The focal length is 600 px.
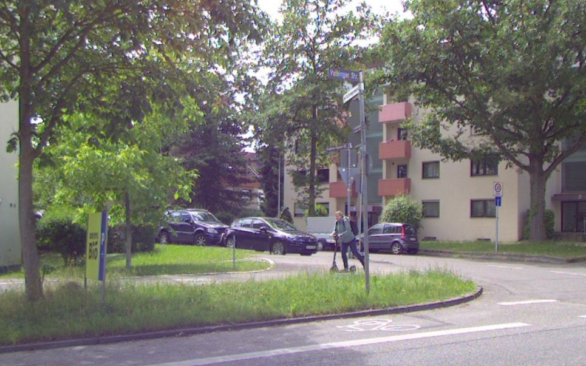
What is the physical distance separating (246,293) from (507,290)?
6262 millimetres

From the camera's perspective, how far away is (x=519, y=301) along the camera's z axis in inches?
450

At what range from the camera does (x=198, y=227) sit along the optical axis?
26.3 metres

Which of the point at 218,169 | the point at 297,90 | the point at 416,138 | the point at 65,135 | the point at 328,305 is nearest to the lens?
the point at 328,305

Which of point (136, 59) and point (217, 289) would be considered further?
point (217, 289)

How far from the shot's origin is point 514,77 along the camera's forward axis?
28048mm

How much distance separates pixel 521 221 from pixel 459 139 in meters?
6.78

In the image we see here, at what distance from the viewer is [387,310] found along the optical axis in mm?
10215

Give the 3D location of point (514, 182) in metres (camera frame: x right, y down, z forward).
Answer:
(14.08, -0.03, 39.57)

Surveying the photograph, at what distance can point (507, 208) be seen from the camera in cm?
3970

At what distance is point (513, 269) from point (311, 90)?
2248 centimetres

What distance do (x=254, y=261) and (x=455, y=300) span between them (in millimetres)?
5966

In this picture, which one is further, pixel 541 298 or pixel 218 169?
pixel 218 169

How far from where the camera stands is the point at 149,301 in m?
8.84

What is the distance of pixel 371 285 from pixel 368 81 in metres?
21.2

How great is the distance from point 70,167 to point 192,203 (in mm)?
34306

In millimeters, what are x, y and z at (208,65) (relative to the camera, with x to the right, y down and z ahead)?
(-1515, -2002, 10595)

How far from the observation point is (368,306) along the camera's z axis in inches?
400

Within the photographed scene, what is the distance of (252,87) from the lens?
134 ft

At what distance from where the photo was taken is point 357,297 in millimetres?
10327

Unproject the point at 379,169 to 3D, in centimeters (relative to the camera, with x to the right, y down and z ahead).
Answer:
(654, -95, 4665)

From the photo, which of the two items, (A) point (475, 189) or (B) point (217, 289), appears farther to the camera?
(A) point (475, 189)

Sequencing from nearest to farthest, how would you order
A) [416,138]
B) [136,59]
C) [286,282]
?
[136,59]
[286,282]
[416,138]
